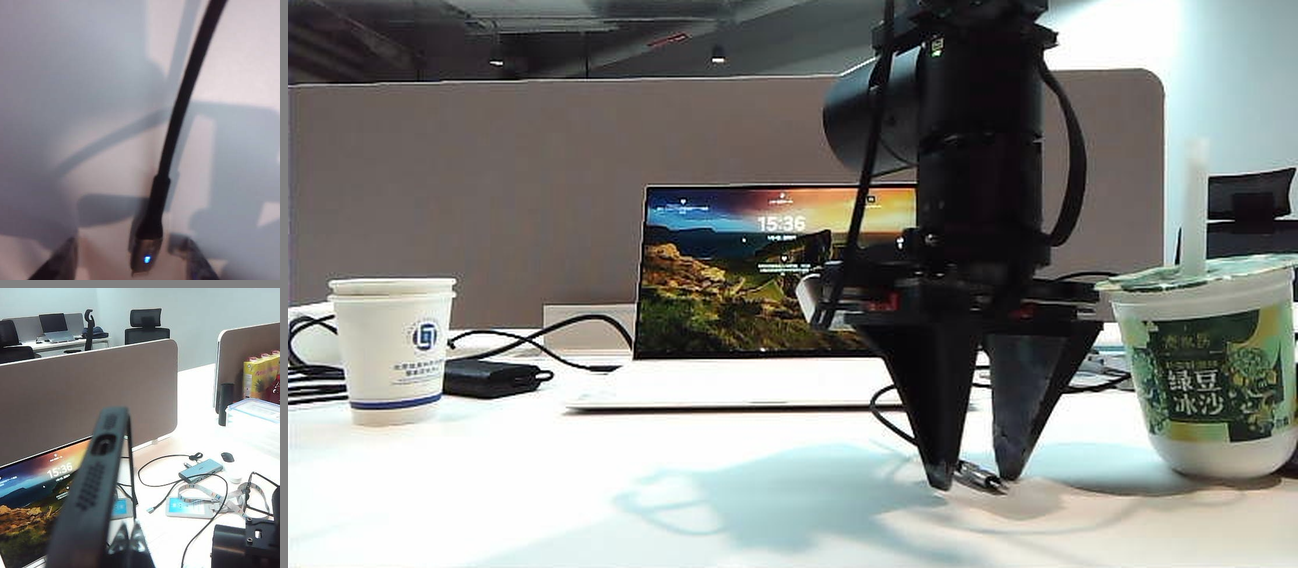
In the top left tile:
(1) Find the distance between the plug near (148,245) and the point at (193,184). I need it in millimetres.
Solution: About 28 mm
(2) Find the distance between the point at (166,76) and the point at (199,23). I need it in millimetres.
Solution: About 16 mm
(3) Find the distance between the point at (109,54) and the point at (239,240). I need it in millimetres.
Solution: About 81 mm
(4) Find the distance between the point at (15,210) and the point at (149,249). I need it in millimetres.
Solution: About 54 mm
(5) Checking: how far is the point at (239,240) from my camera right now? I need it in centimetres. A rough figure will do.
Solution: About 10 cm
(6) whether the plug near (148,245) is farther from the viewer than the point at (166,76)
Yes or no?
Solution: Yes
